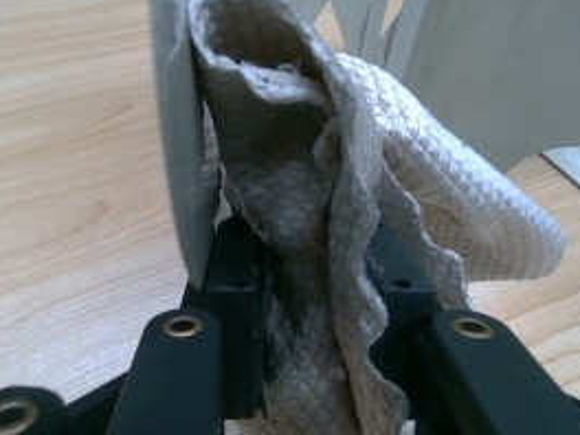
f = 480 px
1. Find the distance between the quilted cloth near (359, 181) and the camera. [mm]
That's 80 mm.
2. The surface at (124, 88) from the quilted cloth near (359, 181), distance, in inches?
I get 8.5 in.
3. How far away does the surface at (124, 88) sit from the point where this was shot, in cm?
That's 25.9 cm.
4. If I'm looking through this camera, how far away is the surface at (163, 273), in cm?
I'd estimate 19.7 cm.
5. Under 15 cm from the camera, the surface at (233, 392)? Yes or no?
yes
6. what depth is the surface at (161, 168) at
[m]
The surface at (161, 168) sits about 0.229 m away.
